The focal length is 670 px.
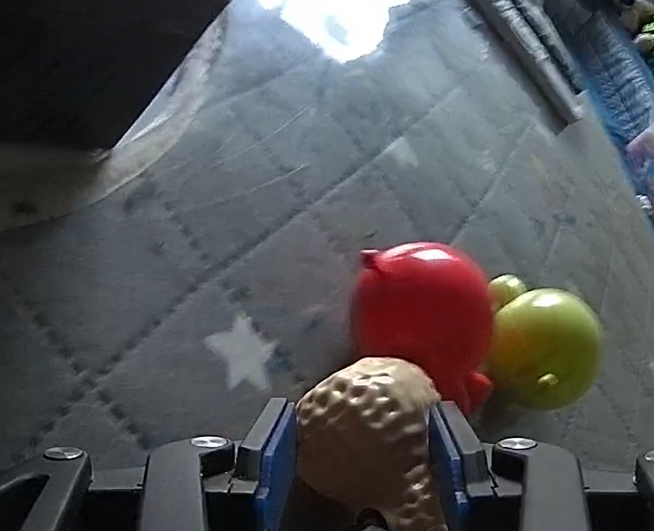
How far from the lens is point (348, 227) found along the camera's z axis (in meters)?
0.258

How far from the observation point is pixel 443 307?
19.9cm

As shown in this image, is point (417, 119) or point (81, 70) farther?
point (417, 119)

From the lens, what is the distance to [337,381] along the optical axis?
156 millimetres

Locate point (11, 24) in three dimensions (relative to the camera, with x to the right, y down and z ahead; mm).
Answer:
(-70, -52, 129)

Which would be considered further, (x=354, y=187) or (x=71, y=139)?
(x=354, y=187)

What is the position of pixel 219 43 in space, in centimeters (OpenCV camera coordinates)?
(-4.5, -9.0, 25.9)

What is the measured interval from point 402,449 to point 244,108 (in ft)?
0.501

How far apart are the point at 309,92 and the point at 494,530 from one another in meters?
0.223

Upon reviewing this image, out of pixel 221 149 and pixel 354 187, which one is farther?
pixel 354 187

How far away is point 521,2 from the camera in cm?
61.2

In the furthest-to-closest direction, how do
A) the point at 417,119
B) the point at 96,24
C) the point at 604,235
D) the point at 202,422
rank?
the point at 604,235
the point at 417,119
the point at 202,422
the point at 96,24

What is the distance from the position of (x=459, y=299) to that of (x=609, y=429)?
18.3 cm

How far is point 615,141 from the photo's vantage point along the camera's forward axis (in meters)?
1.795

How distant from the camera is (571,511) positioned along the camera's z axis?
79 mm

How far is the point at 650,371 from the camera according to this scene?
406mm

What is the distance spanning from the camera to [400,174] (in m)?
0.304

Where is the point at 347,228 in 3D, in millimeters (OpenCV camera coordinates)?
(8, -14, 256)

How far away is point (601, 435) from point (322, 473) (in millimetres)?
220

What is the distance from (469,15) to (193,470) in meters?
0.484

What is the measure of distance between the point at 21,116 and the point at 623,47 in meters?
2.217

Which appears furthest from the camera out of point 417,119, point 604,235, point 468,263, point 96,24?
point 604,235

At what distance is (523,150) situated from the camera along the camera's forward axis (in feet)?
1.414
